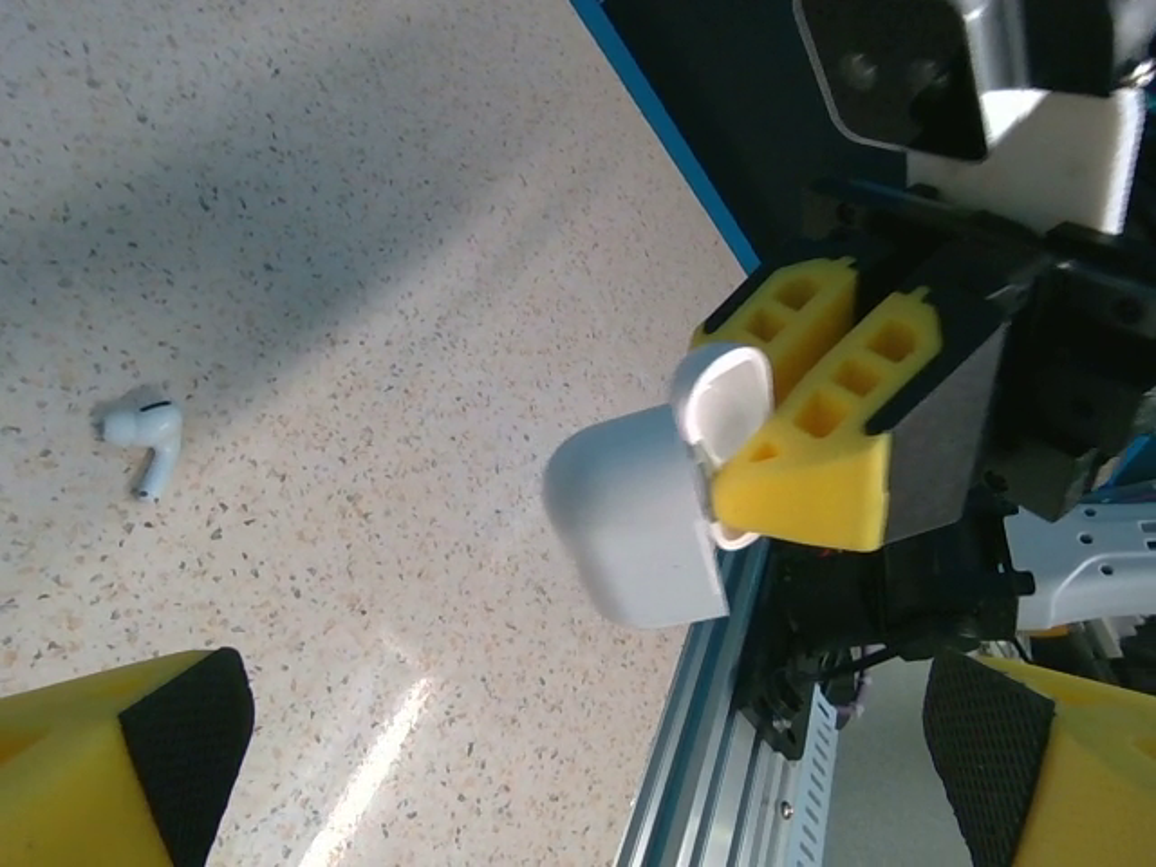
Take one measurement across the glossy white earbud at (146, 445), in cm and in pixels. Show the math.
True size: about 2.8 cm
Edges: (139, 411), (157, 498)
Apparent size = sqrt((157 - 139)^2 + (498 - 411)^2) = 89 px
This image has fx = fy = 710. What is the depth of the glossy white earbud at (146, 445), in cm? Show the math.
Distance from the camera = focal length * true size / apparent size = 710 * 2.8 / 89 = 22.3 cm
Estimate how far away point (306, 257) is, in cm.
29.7
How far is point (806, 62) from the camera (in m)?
0.57
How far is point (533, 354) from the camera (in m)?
0.38
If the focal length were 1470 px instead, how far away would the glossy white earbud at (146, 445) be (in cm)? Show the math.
Distance from the camera = focal length * true size / apparent size = 1470 * 2.8 / 89 = 46.2 cm
